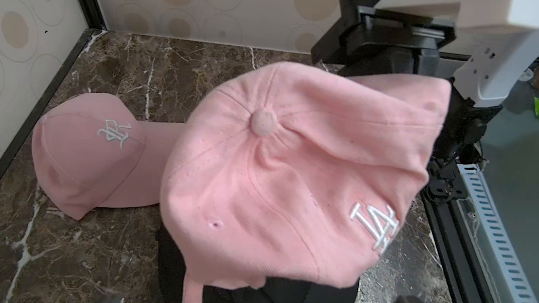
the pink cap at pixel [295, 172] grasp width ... 10.7 centimetres
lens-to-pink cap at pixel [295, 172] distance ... 15.6 centimetres
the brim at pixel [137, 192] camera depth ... 44.4 centimetres
